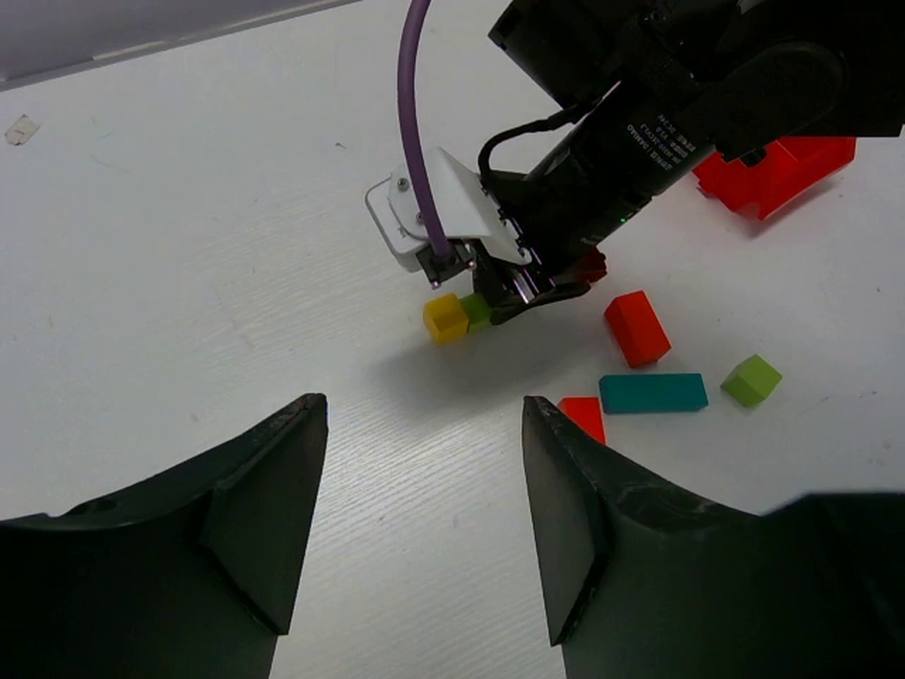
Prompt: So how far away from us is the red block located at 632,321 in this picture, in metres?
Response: 0.411 metres

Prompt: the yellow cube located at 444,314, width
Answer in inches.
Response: 1.2 inches

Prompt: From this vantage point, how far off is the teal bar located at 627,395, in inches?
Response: 15.7 inches

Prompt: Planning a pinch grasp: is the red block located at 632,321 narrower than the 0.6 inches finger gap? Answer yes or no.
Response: no

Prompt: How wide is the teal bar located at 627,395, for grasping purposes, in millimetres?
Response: 28 millimetres

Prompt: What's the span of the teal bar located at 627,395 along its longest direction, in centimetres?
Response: 7.8 centimetres

